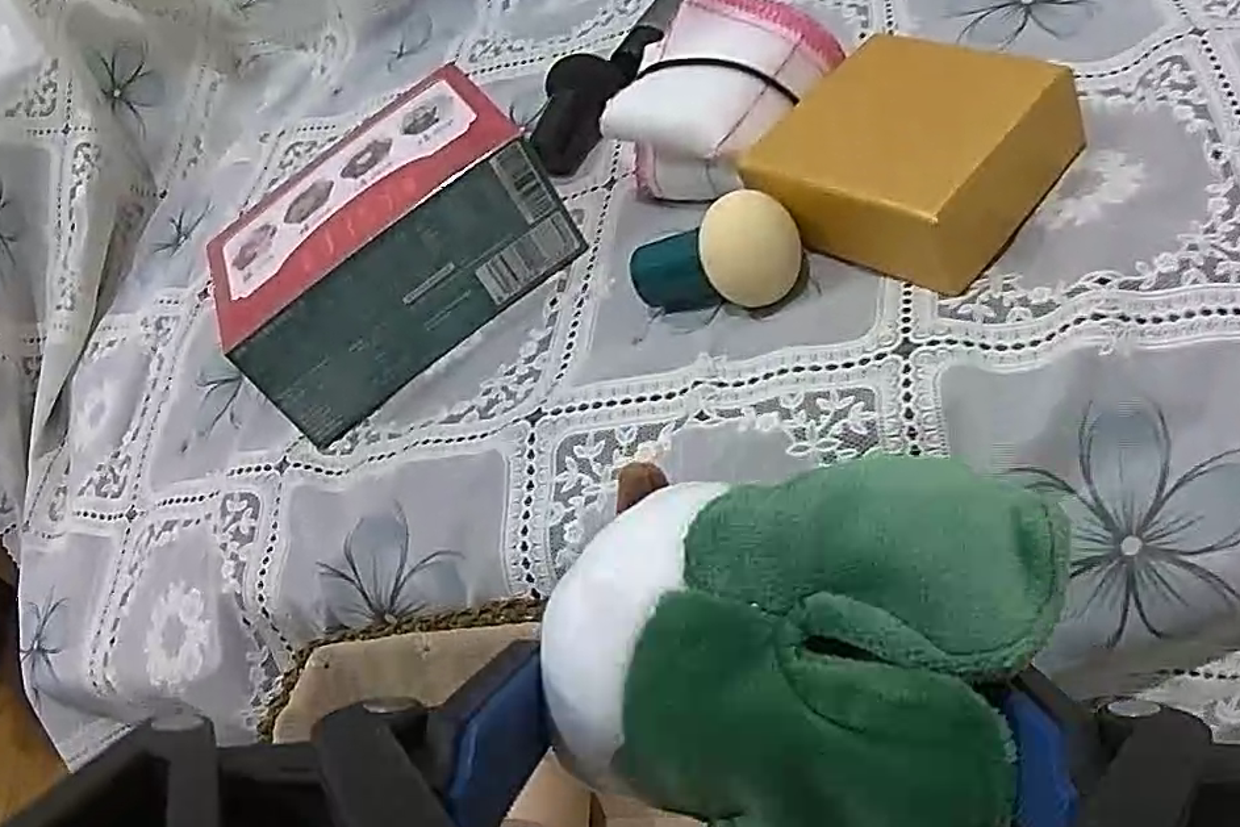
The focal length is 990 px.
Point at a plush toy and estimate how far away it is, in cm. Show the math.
Pixel: (765, 661)
Edges: (546, 692), (982, 692)
Apparent size = 982 - 546 = 436 px
True size: about 5.3 cm
Depth = focal length * true size / apparent size = 990 * 5.3 / 436 = 12.0 cm
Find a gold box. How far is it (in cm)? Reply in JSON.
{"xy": [911, 163], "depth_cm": 29.3}
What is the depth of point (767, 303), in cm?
31.9
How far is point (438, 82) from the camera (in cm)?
38.5
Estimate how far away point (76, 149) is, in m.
0.482
